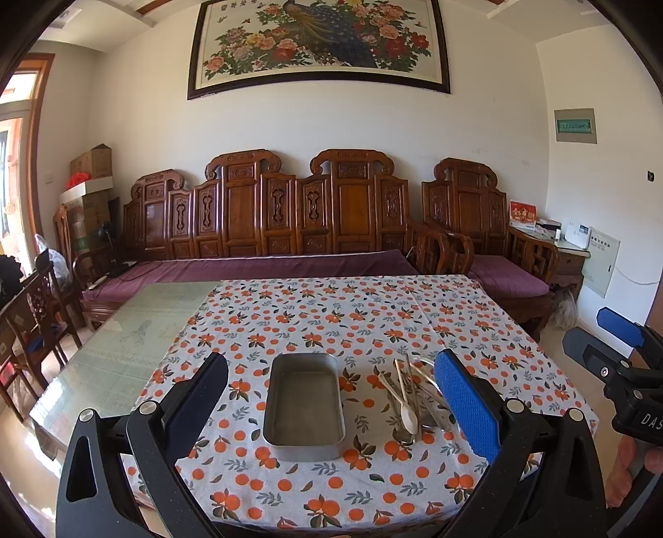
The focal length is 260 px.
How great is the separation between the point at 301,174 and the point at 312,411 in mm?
1432

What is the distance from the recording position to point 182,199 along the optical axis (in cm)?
147.8

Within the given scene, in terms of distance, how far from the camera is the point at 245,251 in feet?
5.085

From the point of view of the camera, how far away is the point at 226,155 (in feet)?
4.613

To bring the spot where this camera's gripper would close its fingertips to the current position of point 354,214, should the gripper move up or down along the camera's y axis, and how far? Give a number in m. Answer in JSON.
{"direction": "up", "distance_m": 0.443}

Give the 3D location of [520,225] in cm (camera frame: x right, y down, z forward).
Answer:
(143.5, -42.3, 150.5)

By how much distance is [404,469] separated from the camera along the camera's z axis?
298mm

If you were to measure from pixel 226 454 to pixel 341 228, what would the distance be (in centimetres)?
137.9

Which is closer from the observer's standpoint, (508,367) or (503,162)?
(508,367)

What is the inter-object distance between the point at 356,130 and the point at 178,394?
5.489 feet

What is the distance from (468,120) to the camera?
1.337 metres

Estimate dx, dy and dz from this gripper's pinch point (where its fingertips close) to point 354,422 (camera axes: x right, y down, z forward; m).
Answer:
(0.040, 0.209, 0.262)

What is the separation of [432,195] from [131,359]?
1.737m

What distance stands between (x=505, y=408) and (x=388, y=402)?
413 mm

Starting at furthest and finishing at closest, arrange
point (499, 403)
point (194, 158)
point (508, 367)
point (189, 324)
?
1. point (194, 158)
2. point (189, 324)
3. point (508, 367)
4. point (499, 403)

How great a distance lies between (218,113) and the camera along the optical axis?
4.301ft

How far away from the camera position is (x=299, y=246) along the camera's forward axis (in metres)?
1.551

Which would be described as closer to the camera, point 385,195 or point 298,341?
point 298,341

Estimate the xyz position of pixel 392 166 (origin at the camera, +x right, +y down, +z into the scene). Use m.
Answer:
(0.386, -0.724, 1.450)

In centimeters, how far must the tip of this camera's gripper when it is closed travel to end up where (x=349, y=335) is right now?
50.9

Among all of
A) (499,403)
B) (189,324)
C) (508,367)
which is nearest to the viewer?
(499,403)

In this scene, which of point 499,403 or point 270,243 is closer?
point 499,403

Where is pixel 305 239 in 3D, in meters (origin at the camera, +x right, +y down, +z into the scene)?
(-0.159, -0.256, 1.544)

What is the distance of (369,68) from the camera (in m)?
1.203

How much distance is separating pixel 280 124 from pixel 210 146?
496mm

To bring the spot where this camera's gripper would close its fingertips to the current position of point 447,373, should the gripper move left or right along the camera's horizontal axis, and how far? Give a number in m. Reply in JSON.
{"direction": "right", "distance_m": 0.051}

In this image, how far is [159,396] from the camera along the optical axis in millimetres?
407
